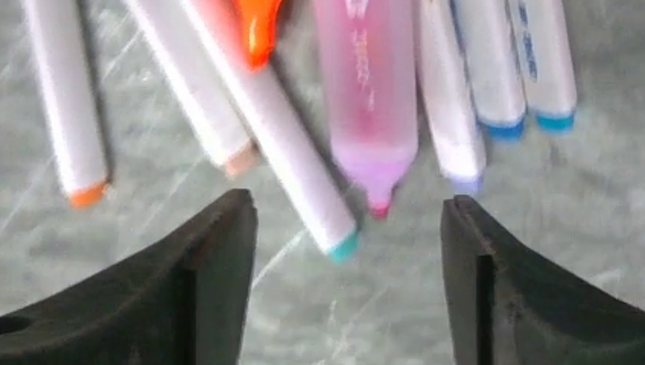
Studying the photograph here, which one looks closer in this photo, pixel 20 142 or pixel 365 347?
pixel 20 142

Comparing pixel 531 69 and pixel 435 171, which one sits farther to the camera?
pixel 435 171

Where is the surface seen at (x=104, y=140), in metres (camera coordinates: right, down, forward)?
(-0.064, -0.013, 0.199)

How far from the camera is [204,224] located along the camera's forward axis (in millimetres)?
130

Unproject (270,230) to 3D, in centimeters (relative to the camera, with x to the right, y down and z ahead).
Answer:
(-1.6, 1.5, 21.0)

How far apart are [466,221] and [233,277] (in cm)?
5.0

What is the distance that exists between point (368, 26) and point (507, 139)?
0.170ft

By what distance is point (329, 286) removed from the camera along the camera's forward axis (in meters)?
0.220

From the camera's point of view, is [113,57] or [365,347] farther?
[365,347]

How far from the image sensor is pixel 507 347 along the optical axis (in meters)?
0.084

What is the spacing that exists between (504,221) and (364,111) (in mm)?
62

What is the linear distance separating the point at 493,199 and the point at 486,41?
0.182 feet

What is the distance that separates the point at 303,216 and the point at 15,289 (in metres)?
0.110

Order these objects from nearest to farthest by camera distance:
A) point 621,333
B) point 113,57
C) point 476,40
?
point 621,333 < point 476,40 < point 113,57

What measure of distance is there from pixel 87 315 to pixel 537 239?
147 millimetres

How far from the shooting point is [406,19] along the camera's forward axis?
154 millimetres

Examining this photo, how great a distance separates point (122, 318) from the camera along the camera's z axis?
87mm

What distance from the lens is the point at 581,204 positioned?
0.191m

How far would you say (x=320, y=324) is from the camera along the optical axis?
0.752 feet

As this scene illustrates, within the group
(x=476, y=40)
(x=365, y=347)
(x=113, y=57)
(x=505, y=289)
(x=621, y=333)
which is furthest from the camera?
(x=365, y=347)

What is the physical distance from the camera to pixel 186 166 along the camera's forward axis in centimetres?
20.0

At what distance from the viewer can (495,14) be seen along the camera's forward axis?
153 mm

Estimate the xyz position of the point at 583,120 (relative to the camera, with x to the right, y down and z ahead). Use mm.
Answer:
(72, -17, 177)
